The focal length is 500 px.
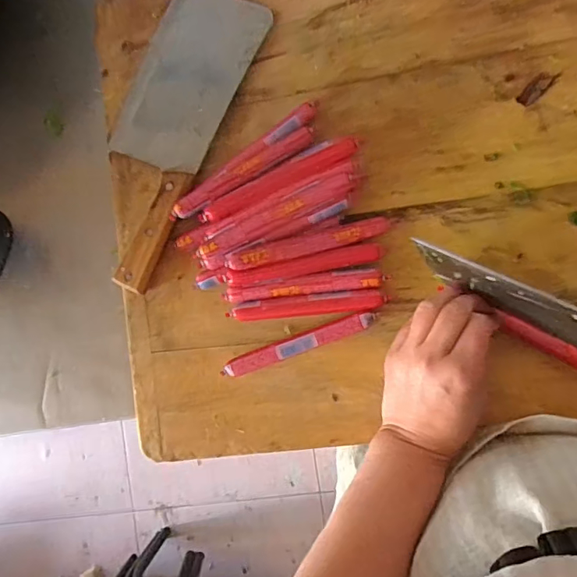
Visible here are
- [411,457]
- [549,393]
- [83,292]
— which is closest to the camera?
[411,457]

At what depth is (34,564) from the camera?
138.6 centimetres

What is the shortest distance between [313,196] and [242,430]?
8.22 inches

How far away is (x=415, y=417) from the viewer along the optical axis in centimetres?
36.6

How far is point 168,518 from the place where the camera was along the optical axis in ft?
4.375

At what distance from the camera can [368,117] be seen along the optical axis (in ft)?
1.424

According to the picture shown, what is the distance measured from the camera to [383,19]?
0.441m

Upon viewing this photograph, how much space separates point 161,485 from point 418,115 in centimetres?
123.1

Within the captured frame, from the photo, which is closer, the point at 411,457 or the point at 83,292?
the point at 411,457

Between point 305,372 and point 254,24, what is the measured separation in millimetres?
317

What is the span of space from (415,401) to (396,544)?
98 mm

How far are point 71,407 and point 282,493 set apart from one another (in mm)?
905

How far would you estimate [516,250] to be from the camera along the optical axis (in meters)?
0.412

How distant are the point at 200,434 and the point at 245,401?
0.161 feet

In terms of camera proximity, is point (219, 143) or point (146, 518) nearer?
point (219, 143)

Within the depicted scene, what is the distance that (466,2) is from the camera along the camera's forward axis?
431 mm

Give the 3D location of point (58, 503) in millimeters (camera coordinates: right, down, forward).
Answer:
(-641, 600, 1387)

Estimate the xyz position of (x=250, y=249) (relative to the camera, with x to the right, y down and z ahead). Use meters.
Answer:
(-0.031, -0.032, 0.409)

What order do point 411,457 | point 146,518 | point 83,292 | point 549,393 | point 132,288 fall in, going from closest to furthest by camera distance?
point 411,457 < point 549,393 < point 132,288 < point 83,292 < point 146,518

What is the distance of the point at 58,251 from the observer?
53.7cm

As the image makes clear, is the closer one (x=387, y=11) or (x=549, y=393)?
(x=549, y=393)

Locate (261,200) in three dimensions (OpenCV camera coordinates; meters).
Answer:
(-0.022, -0.074, 0.416)

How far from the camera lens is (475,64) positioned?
43.0 centimetres
